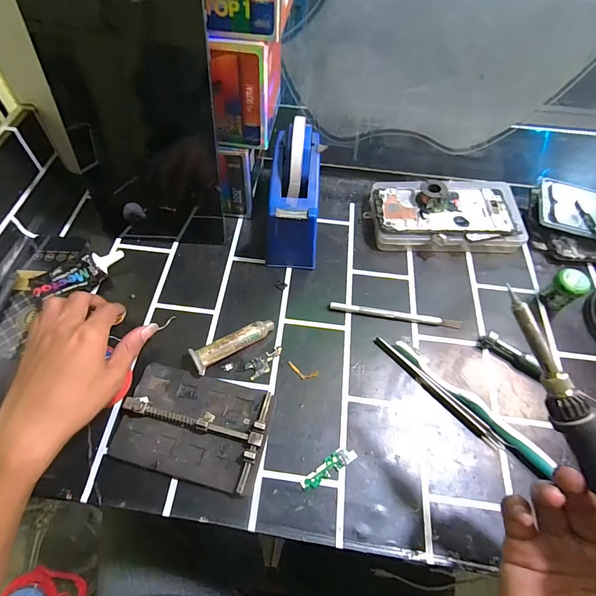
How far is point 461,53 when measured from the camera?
38.7cm

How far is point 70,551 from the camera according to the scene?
0.591m

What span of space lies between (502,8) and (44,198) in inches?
21.27

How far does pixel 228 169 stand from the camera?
1.310 feet

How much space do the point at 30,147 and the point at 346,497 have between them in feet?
1.693

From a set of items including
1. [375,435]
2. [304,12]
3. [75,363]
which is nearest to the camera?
[75,363]

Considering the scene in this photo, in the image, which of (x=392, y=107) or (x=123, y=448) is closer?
(x=123, y=448)

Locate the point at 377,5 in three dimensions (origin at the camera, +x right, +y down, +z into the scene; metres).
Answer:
(0.077, -0.288, 0.371)

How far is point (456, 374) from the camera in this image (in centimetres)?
36.5

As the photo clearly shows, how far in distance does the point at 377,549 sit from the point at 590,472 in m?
0.162

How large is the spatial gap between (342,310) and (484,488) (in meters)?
0.202

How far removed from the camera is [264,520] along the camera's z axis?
287 millimetres

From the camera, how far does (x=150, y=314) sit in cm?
37.8

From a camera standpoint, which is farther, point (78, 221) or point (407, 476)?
point (78, 221)

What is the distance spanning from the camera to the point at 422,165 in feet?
1.707

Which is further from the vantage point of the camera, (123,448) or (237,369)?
(237,369)

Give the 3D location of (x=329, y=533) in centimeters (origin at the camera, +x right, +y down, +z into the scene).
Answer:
(2.5, 19.0, 28.4)

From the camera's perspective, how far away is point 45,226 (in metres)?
0.447

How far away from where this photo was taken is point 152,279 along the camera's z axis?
15.72 inches

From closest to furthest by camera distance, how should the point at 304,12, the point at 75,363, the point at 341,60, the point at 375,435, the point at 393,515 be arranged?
the point at 75,363
the point at 393,515
the point at 375,435
the point at 304,12
the point at 341,60

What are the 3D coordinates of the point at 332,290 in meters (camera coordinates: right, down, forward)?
(0.038, -0.008, 0.410)

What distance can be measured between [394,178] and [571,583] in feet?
1.506

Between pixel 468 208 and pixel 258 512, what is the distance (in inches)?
15.69
